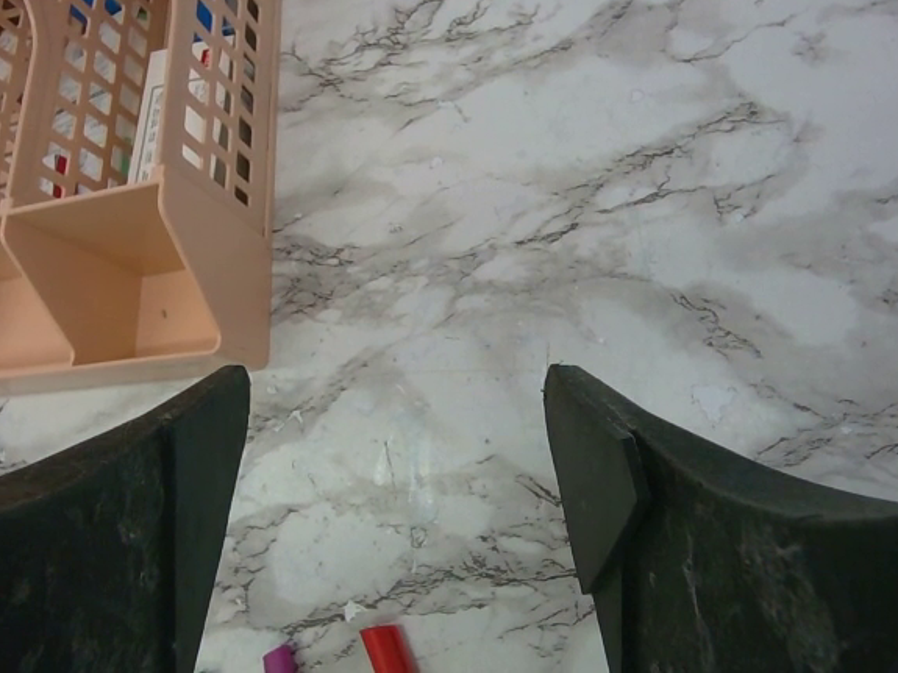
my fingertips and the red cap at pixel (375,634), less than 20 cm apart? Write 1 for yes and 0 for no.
1

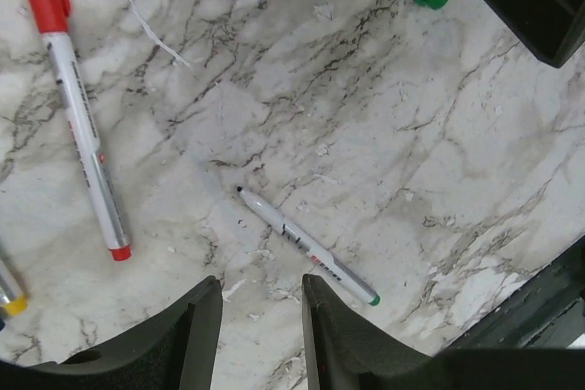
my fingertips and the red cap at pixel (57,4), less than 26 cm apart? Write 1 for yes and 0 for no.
1

